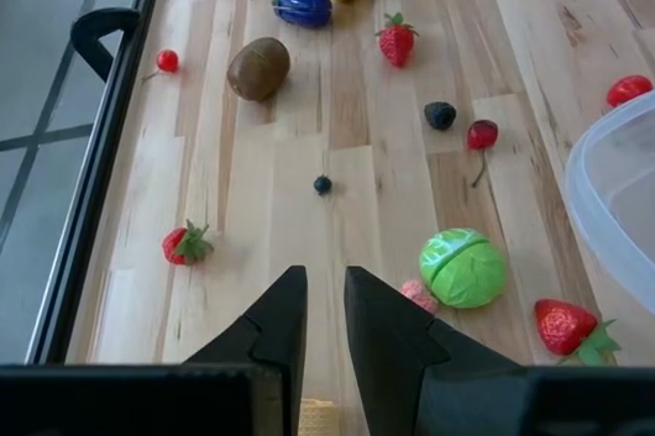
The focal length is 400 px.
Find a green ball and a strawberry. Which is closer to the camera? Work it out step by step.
Green ball: at (461, 262), depth ~ 24.8 cm
Strawberry: at (184, 245), depth ~ 32.9 cm
Depths: 24.8 < 32.9
Answer: green ball
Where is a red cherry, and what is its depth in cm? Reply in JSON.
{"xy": [634, 84], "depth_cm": 29.5}
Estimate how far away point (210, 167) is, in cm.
38.9
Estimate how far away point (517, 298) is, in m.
0.265
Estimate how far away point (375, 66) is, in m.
0.388
